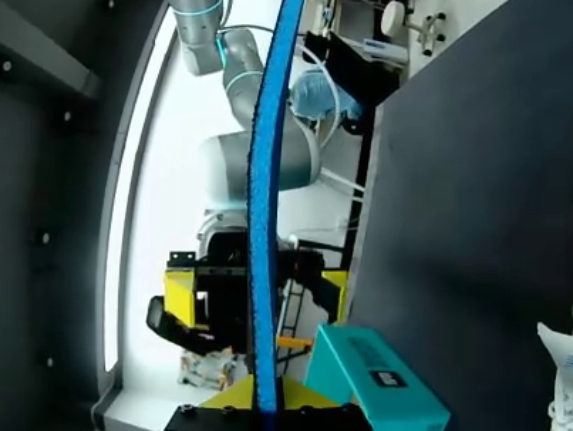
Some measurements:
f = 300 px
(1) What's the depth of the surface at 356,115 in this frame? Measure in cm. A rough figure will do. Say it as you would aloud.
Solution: Two hundred eighteen centimetres
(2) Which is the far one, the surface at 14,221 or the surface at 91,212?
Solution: The surface at 91,212
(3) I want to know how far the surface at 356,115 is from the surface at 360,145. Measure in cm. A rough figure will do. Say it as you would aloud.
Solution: Ninety-one centimetres
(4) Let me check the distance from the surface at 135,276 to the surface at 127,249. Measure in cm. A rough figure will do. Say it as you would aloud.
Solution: Thirty-three centimetres
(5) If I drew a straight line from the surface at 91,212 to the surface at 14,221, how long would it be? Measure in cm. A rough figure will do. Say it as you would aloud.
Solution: Eighty-eight centimetres
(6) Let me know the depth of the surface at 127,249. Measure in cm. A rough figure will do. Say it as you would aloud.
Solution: Three hundred seven centimetres
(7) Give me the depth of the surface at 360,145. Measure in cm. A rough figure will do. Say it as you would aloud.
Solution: Three hundred six centimetres
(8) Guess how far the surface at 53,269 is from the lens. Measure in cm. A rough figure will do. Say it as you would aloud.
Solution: Two hundred fifty-seven centimetres
